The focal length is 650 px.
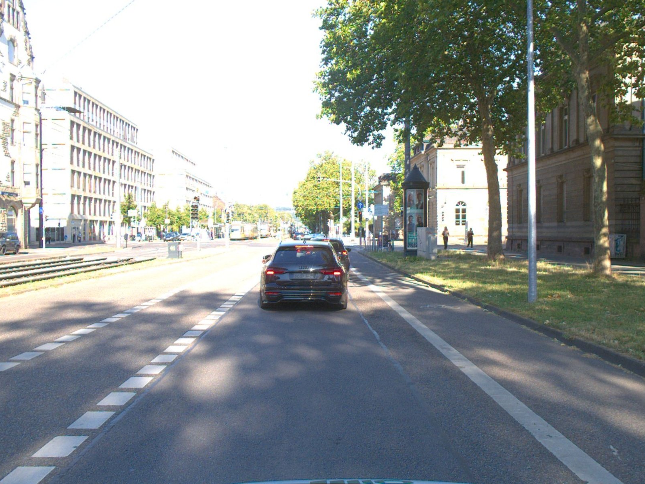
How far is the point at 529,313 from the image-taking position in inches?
471

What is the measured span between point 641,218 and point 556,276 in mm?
10259

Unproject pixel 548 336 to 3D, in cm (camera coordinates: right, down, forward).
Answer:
(355, 143, 1022)

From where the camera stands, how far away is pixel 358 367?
779 cm

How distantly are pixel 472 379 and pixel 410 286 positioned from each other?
13057 mm

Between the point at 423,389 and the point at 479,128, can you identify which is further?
the point at 479,128

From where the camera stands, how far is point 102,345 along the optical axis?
9.18 meters

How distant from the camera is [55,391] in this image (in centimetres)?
644

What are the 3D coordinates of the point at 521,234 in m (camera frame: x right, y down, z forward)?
(12.92, -0.48, 42.10)

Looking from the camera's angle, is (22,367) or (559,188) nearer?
(22,367)

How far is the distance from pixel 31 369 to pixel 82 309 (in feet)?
20.0

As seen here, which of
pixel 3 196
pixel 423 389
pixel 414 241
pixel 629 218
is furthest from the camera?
pixel 3 196

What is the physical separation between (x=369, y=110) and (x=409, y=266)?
23.3ft

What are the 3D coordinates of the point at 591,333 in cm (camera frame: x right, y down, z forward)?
(389, 126, 937)

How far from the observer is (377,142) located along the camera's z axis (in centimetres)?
3126

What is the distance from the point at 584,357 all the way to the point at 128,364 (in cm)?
578

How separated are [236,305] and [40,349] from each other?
20.1 feet

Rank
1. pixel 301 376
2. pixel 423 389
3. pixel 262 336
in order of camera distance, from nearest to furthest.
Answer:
pixel 423 389 → pixel 301 376 → pixel 262 336

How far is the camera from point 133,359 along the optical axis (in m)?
8.08

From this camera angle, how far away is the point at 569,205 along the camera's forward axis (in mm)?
34537

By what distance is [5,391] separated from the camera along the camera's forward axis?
6.38 metres

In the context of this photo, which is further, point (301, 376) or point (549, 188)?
point (549, 188)

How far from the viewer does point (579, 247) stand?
33.2 m
